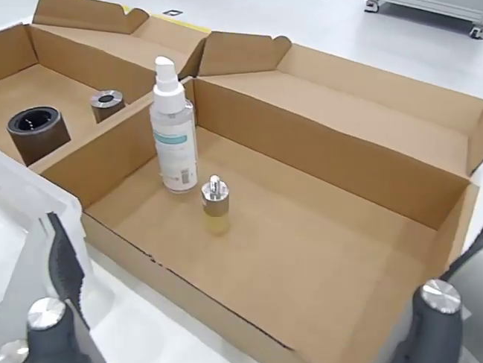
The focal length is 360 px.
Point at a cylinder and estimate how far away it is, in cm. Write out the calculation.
Location: (37, 130)
Endpoints: (14, 144), (63, 118)
Size in pixels = sqrt((63 - 14)^2 + (144 - 118)^2) = 55 px
Physical size ≈ 5.1 cm
Distance from the camera = focal length * physical size / size in pixels = 360 * 5.1 / 55 = 33.4 cm
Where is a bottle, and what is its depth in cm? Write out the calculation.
Location: (173, 113)
Endpoints: (151, 127), (194, 121)
Size in pixels = sqrt((194 - 151)^2 + (127 - 121)^2) = 43 px
Physical size ≈ 3.9 cm
Distance from the camera = focal length * physical size / size in pixels = 360 * 3.9 / 43 = 32.7 cm
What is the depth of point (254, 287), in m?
0.30
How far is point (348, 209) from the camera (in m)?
0.37
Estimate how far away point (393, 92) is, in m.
0.52
